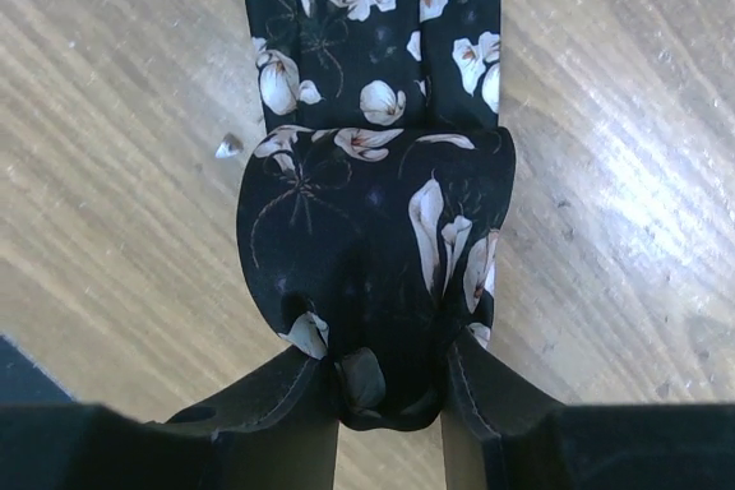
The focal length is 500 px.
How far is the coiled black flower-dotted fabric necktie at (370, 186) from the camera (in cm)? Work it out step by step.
Physical span ≈ 5.4 cm
Edge pixels: (241, 186), (511, 186)
Span in the image = 511 - 241 = 270 px
Distance = focal length * physical span / span in the image = 500 * 5.4 / 270 = 10.0 cm
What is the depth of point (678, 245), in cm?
14.9
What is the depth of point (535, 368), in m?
0.16
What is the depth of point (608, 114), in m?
0.14
